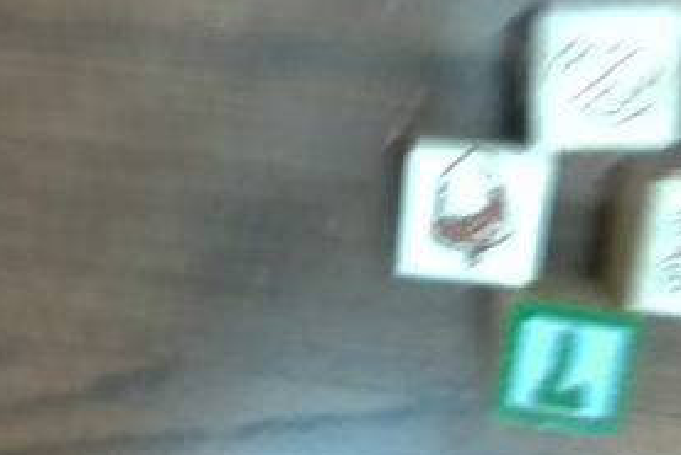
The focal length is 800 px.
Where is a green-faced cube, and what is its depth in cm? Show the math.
Position in the image: (569, 348)
Opposite edges: (502, 358), (631, 376)
Apparent span = √((631 − 502)² + (376 − 358)²) = 130 px
True span ≈ 2.9 cm
Depth = focal length × true span ÷ apparent span = 800 × 2.9 ÷ 130 = 17.8 cm
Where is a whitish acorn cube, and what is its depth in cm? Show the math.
Position in the image: (613, 57)
Opposite edges: (613, 1), (613, 148)
Apparent span = 148 − 1 = 147 px
True span ≈ 3.0 cm
Depth = focal length × true span ÷ apparent span = 800 × 3.0 ÷ 147 = 16.3 cm
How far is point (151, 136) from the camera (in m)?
0.205
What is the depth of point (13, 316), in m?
0.220
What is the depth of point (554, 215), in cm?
20.3
